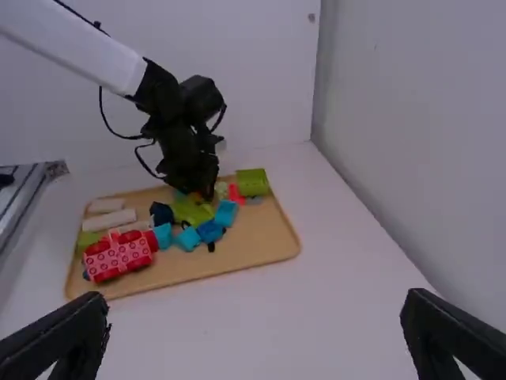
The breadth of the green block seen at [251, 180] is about 2.4 inches.
